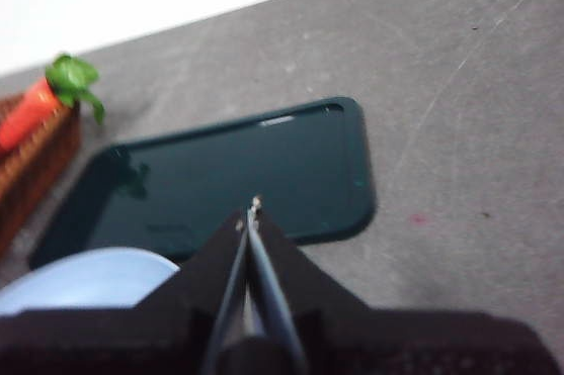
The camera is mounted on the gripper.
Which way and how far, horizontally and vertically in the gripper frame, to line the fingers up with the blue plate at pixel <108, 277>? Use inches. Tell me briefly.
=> Shift 3.6 inches left and 4.9 inches down.
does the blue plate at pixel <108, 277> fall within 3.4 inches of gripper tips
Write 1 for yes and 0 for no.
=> 0
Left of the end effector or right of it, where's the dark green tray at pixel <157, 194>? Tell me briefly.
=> Left.
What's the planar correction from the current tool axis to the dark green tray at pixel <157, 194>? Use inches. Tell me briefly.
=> It's 3.0 inches left and 4.5 inches down.
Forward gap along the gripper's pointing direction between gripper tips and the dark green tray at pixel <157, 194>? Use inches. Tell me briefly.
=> Looks like 9.1 inches.
